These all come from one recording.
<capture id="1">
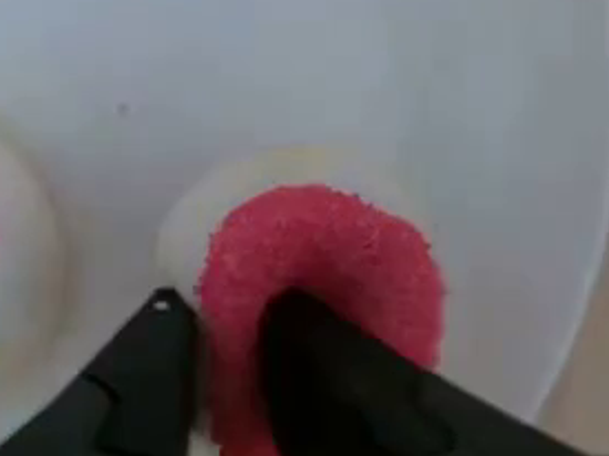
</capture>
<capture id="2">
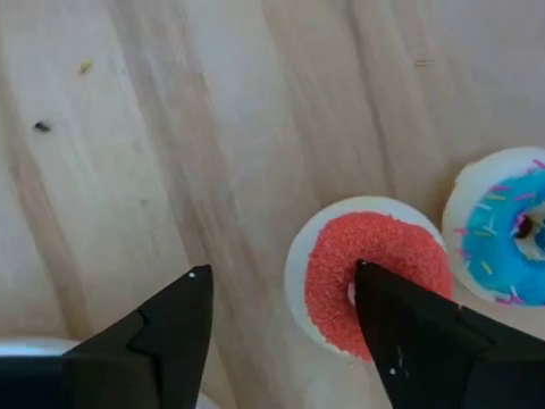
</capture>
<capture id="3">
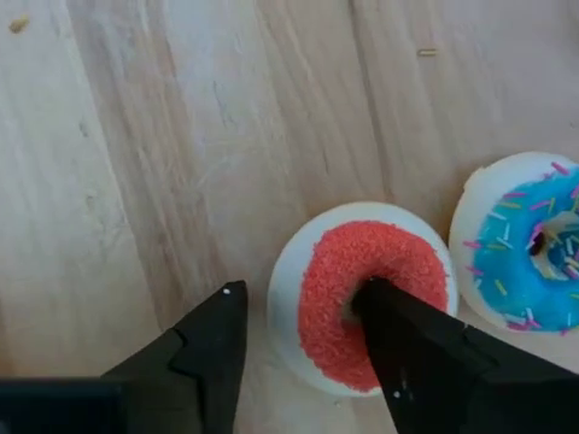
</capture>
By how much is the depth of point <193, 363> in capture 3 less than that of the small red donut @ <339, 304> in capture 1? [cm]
4.0 cm
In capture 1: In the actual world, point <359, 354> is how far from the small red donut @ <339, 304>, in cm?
1.8 cm
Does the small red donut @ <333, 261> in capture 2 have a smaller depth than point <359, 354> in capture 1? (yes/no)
no
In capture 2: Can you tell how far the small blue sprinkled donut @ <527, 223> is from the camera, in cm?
12.3 cm
